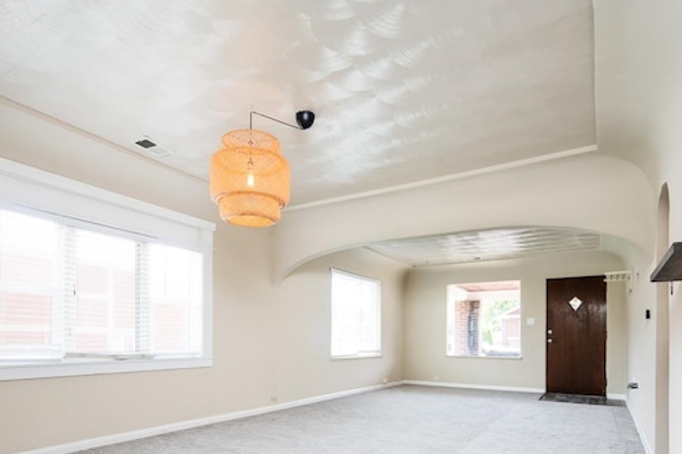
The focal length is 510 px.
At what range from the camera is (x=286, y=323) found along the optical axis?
707cm

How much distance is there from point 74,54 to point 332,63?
5.43 ft

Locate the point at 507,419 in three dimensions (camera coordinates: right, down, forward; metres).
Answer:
(2.06, 2.38, 6.36)

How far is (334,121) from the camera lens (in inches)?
162

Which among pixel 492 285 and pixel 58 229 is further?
pixel 492 285

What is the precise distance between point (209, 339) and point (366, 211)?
2.41 m

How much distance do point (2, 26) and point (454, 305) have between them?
9336 mm

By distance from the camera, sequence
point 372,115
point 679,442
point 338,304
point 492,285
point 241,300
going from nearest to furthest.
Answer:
point 679,442, point 372,115, point 241,300, point 338,304, point 492,285

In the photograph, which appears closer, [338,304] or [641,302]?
[641,302]

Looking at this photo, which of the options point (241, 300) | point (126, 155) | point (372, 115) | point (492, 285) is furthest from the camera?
point (492, 285)

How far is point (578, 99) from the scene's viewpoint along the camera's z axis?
3815mm

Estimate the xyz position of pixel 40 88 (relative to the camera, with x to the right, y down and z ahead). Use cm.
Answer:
(-222, -102, 367)

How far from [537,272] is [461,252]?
1.77 meters

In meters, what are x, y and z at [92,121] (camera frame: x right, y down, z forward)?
(-2.10, -0.89, 4.21)

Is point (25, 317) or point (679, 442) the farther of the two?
point (25, 317)

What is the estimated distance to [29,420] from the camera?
12.9ft

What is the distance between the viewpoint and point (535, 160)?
506cm

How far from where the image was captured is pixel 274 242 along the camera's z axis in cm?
699

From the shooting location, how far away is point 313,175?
217 inches

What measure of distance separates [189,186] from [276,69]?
2.75m

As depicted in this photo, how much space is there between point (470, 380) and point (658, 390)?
6004mm

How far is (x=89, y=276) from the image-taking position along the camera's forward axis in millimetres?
4599

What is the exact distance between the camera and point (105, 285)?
475cm
